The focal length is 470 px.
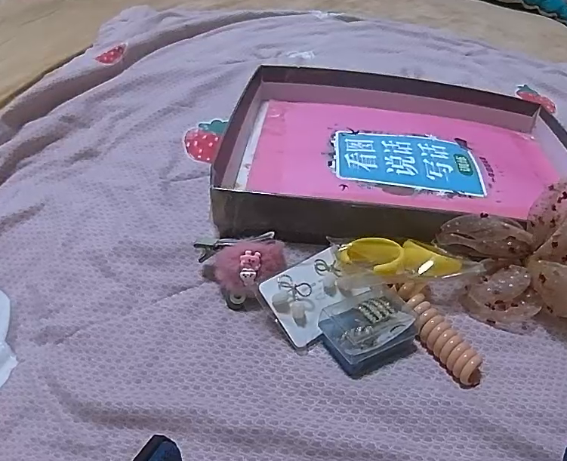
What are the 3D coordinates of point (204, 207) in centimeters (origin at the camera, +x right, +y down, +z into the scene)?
(-5.7, -1.8, 33.1)

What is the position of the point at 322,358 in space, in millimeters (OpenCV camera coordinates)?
(20, 66, 234)

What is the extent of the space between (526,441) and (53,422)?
24.3cm

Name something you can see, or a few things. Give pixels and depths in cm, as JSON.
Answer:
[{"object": "quilt", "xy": [84, 257], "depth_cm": 28.8}, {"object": "box", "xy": [250, 212], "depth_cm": 28.6}]

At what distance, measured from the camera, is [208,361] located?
0.758ft

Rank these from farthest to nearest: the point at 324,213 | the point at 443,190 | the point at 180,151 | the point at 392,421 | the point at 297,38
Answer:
the point at 297,38 → the point at 180,151 → the point at 443,190 → the point at 324,213 → the point at 392,421

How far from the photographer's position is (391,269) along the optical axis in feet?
0.800

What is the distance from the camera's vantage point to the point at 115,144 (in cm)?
40.1

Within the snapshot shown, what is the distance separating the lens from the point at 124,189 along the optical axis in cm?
34.2

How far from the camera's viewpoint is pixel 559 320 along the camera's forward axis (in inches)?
9.90

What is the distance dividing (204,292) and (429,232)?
14.2 centimetres

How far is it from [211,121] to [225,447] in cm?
30.6

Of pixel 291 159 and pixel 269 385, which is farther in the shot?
pixel 291 159

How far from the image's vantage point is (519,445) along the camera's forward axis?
187 millimetres

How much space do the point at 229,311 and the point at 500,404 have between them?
0.157m

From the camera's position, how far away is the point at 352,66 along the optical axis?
54.5 cm

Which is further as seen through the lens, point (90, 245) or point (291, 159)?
point (291, 159)

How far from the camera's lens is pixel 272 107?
1.490ft
